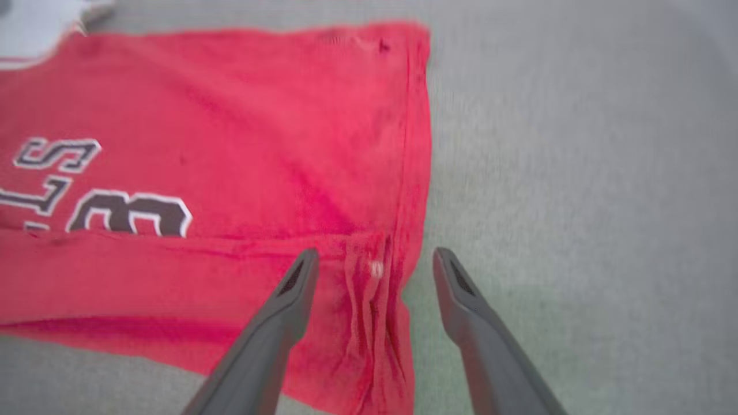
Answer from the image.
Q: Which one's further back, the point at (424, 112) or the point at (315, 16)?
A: point at (315, 16)
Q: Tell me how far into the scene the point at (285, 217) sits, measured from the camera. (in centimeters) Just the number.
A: 17.0
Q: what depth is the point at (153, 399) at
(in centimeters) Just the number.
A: 15.4
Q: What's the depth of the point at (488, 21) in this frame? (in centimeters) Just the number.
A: 22.9
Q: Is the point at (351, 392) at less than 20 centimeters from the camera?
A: yep
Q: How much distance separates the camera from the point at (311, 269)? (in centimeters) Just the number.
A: 9.4
